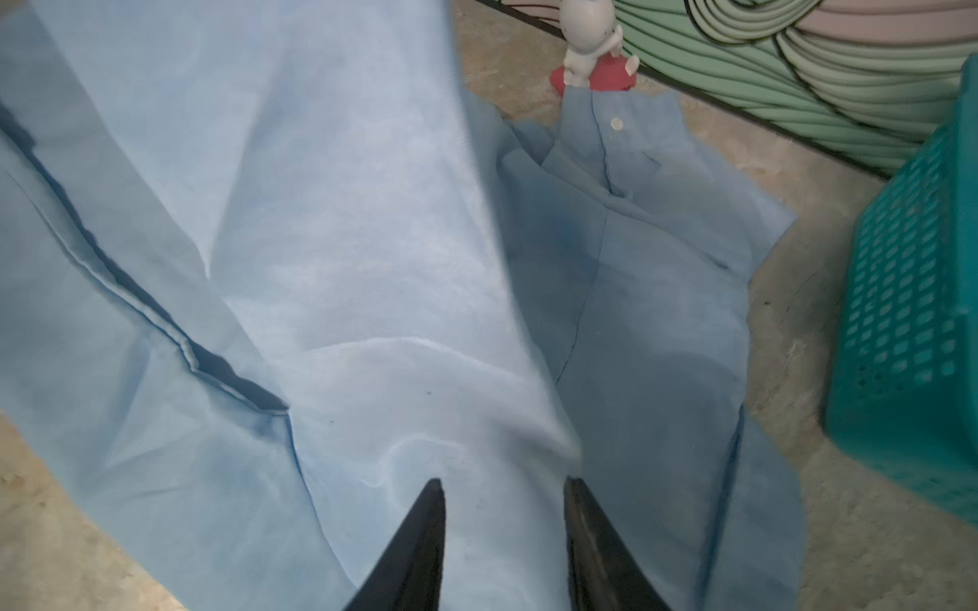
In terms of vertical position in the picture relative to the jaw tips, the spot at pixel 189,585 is further down.
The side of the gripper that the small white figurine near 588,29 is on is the right.
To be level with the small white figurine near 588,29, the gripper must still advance 24.0 centimeters.
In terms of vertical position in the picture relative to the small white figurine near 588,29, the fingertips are further down.
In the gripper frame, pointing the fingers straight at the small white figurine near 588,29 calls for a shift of 6.5 centimeters right and 14.0 centimeters up.
